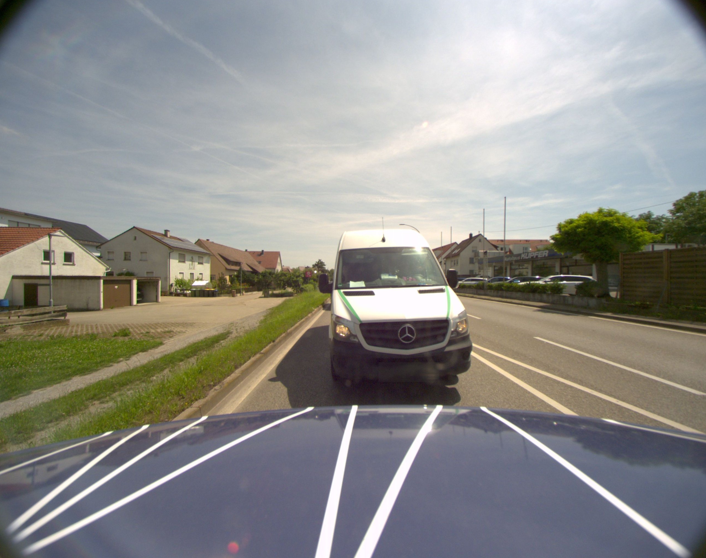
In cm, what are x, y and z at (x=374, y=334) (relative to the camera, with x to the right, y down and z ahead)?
(26, 65, 295)

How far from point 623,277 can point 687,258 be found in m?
1.86

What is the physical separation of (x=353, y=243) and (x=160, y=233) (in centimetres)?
4510

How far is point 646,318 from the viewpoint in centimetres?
809

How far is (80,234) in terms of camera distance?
118 ft

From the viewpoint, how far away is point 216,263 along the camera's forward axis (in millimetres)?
50370

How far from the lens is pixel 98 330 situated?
1099cm

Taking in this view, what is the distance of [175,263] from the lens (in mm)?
35529

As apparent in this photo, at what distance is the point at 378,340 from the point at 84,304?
83.3 ft

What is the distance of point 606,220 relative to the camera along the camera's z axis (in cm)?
1006

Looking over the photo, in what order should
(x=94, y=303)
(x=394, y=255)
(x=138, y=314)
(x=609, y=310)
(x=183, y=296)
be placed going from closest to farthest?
(x=394, y=255) < (x=609, y=310) < (x=138, y=314) < (x=94, y=303) < (x=183, y=296)

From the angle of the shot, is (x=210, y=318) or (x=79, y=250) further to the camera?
(x=79, y=250)

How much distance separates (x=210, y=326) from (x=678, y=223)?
5437 centimetres

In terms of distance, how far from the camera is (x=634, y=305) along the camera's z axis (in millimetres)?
8722

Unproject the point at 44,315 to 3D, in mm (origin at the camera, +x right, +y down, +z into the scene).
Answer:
(-13843, 1648, 11380)

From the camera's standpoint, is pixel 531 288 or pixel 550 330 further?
pixel 531 288

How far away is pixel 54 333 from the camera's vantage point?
10.6 meters

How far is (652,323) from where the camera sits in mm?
7567

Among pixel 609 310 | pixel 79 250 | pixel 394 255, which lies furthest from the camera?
pixel 79 250

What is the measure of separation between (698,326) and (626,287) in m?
2.37

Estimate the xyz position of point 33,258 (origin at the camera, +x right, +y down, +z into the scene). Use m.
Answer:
(-24.51, -1.54, 19.44)

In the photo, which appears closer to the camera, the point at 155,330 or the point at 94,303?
the point at 155,330

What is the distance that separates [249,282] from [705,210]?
68167mm
